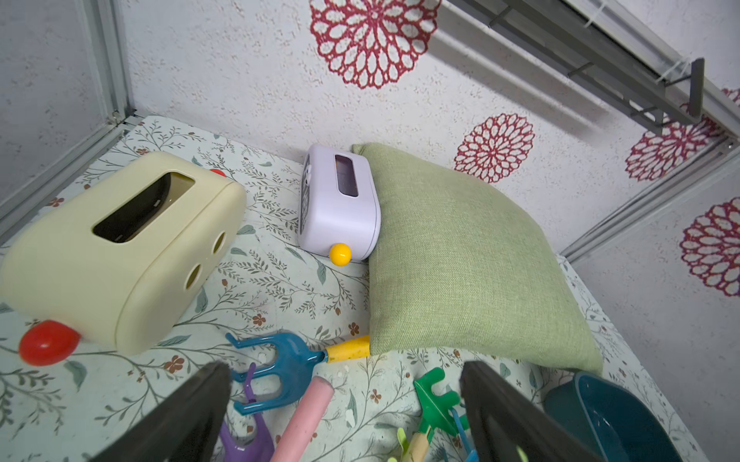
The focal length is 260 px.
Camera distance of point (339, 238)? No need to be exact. 357 mm.
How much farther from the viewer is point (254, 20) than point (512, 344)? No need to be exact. 74 mm.
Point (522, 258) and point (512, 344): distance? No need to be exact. 119 mm.
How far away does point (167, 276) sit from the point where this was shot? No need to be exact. 212 mm.
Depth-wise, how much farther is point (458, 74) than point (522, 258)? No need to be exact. 90 mm.
